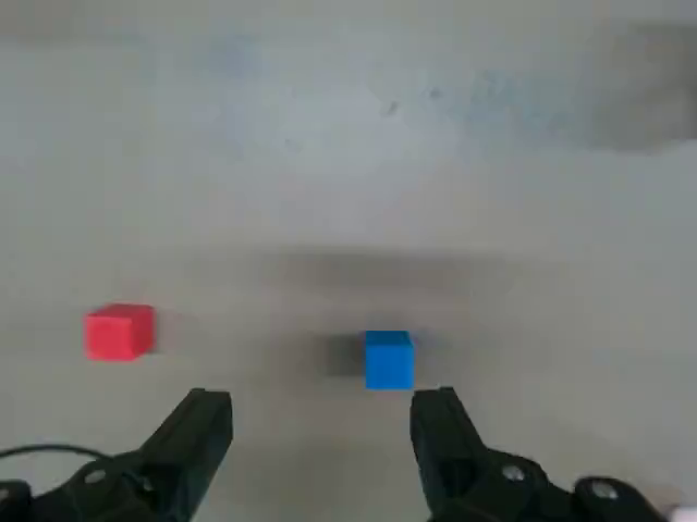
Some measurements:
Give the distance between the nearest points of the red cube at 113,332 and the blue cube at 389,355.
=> 0.170 m.
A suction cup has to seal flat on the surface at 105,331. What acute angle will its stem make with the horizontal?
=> 89°.
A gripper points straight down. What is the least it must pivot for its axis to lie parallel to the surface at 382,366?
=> 84°.
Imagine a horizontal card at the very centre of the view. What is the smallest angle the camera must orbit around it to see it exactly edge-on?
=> 81°.
